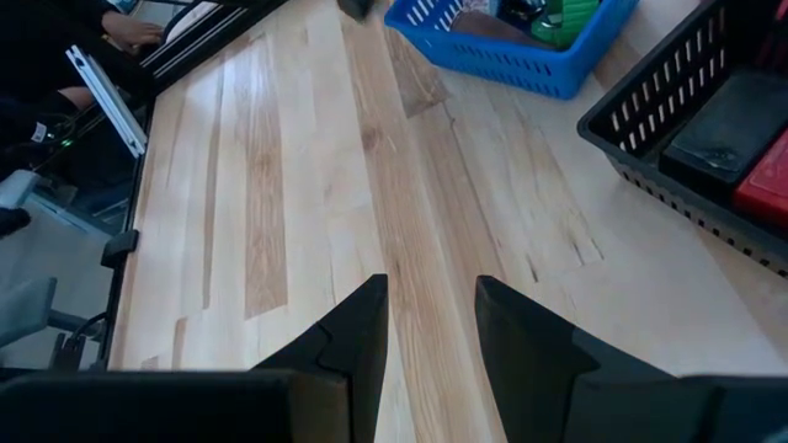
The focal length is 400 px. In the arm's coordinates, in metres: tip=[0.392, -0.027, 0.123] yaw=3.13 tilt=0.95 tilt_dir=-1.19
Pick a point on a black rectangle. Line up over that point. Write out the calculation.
Black rectangle: at (727, 123)
Where the gripper would land: (532, 361)
Offset right in the picture: about 0.115 m
Offset up in the picture: about 0.103 m
Picture right, in the arm's axes = (cos(yaw), sin(yaw)) = (cos(3.13), sin(3.13)) = (-1.000, 0.012)
Picture up, in the arm's axes = (-sin(yaw), cos(yaw)) = (-0.012, -1.000)
Move = offset right * picture right + offset up * picture up = 0.115 * (-1.000, 0.012) + 0.103 * (-0.012, -1.000) = (-0.116, -0.102) m
Goal = tip + move = (0.392, -0.027) + (-0.116, -0.102) = (0.276, -0.129) m
Distance to move = sqrt((-0.116)^2 + (-0.102)^2) = 0.154 m
Already lined up (within 0.02 m)? 0.154 >= 0.02, so no
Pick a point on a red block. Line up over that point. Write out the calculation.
Red block: at (770, 185)
Where the gripper would land: (532, 361)
Offset right in the picture: about 0.117 m
Offset up in the picture: about 0.064 m
Picture right, in the arm's axes = (cos(yaw), sin(yaw)) = (cos(3.13), sin(3.13)) = (-1.000, 0.012)
Picture up, in the arm's axes = (-sin(yaw), cos(yaw)) = (-0.012, -1.000)
Move = offset right * picture right + offset up * picture up = 0.117 * (-1.000, 0.012) + 0.064 * (-0.012, -1.000) = (-0.118, -0.063) m
Goal = tip + move = (0.392, -0.027) + (-0.118, -0.063) = (0.274, -0.090) m
Distance to move = sqrt((-0.118)^2 + (-0.063)^2) = 0.134 m
Already lined up (within 0.02 m)? 0.134 >= 0.02, so no
